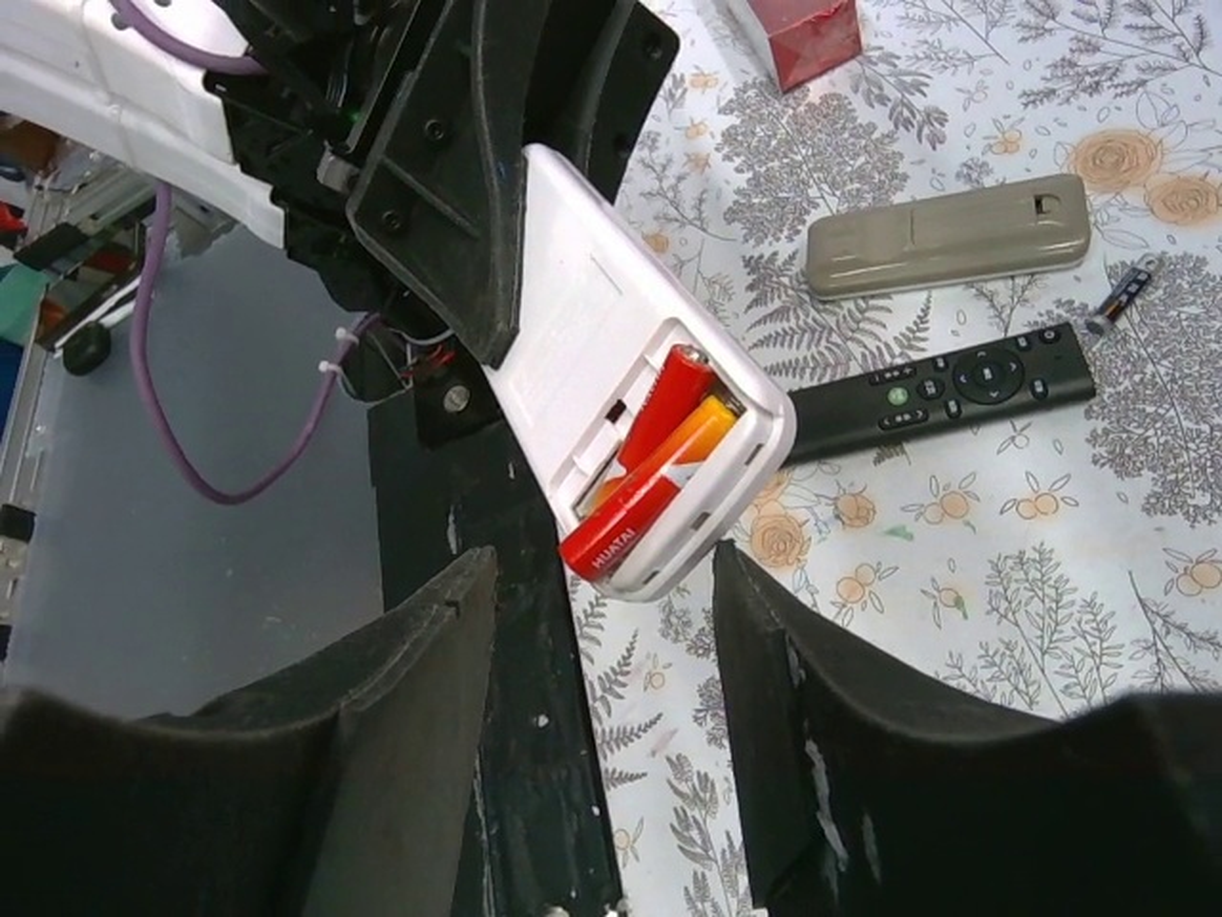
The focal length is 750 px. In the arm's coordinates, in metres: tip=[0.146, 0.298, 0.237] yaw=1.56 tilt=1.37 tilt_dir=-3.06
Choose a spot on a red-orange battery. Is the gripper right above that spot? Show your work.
Red-orange battery: at (600, 543)
Spot straight below the gripper: (604, 563)
Offset right in the picture ~ 0.002 m
Offset up in the picture ~ 0.002 m
Picture right, in the arm's axes = (cos(yaw), sin(yaw)) = (cos(1.56), sin(1.56)) = (0.011, 1.000)
Picture up, in the arm's axes = (-sin(yaw), cos(yaw)) = (-1.000, 0.011)
Move = offset right * picture right + offset up * picture up = 0.002 * (0.011, 1.000) + 0.002 * (-1.000, 0.011) = (-0.002, 0.002) m
Goal = tip + move = (0.146, 0.298) + (-0.002, 0.002) = (0.144, 0.300) m
Length of the move = sqrt((-0.002)**2 + 0.002**2) = 0.003 m
Lined up (within 0.02 m)? 0.003 < 0.02, so yes
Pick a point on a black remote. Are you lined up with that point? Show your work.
Black remote: at (1033, 371)
Spot straight below the gripper: (604, 563)
Offset right in the picture ~ 0.117 m
Offset up in the picture ~ 0.141 m
Picture right, in the arm's axes = (cos(yaw), sin(yaw)) = (cos(1.56), sin(1.56)) = (0.011, 1.000)
Picture up, in the arm's axes = (-sin(yaw), cos(yaw)) = (-1.000, 0.011)
Move = offset right * picture right + offset up * picture up = 0.117 * (0.011, 1.000) + 0.141 * (-1.000, 0.011) = (-0.140, 0.119) m
Goal = tip + move = (0.146, 0.298) + (-0.140, 0.119) = (0.006, 0.417) m
Length of the move = sqrt((-0.140)**2 + 0.119**2) = 0.184 m
Lined up (within 0.02 m)? 0.184 >= 0.02, so no
